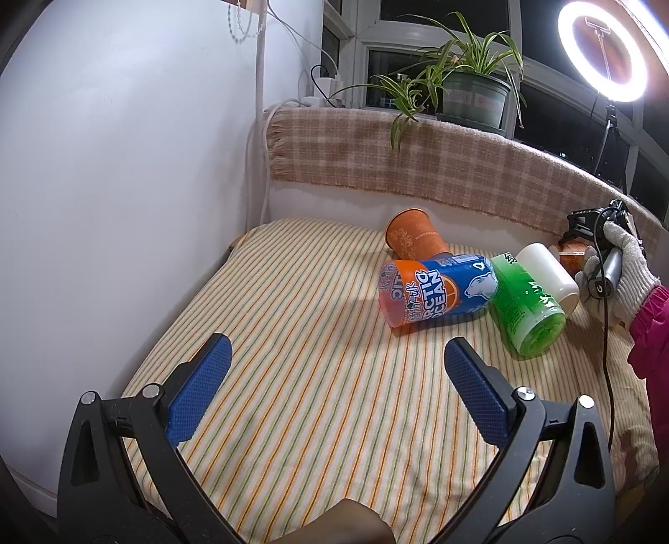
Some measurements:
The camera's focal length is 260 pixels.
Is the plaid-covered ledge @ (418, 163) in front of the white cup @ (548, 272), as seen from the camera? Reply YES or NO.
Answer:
NO
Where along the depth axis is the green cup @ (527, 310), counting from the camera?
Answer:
about 194 mm
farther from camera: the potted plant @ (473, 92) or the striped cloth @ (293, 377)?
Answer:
the potted plant
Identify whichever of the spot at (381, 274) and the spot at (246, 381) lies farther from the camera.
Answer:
the spot at (381, 274)
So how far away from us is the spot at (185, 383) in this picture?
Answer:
about 68 mm
